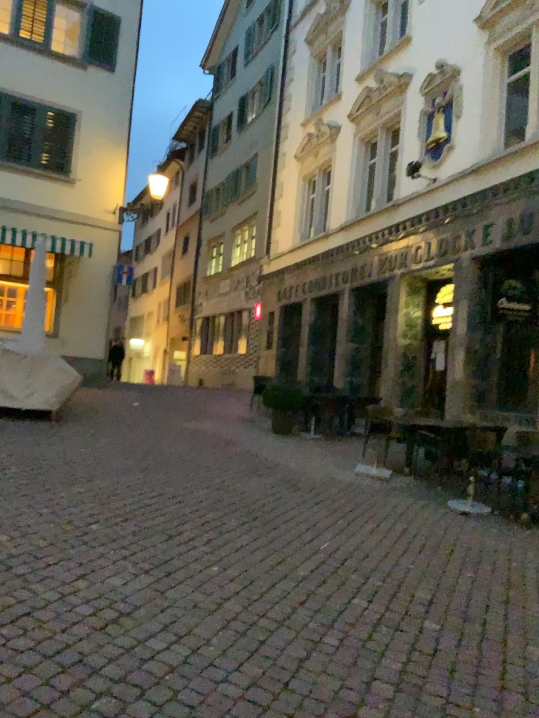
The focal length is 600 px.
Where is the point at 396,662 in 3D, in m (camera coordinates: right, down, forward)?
(0.60, 1.47, 2.83)

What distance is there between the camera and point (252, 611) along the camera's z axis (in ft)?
10.3

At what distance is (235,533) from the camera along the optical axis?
4.41 meters

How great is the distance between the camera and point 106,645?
259 centimetres

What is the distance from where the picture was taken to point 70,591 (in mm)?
3037

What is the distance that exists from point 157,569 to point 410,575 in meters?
1.69

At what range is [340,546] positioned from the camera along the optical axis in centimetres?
436

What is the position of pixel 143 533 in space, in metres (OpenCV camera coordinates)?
(-0.86, 1.24, 4.08)

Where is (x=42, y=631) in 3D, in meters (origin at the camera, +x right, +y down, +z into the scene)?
(-0.99, 1.23, 2.61)

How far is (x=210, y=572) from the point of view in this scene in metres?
3.59

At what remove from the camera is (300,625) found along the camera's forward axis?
3.07 meters

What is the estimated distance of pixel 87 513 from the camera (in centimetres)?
428

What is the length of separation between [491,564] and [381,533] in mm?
831

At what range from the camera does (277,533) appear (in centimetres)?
454
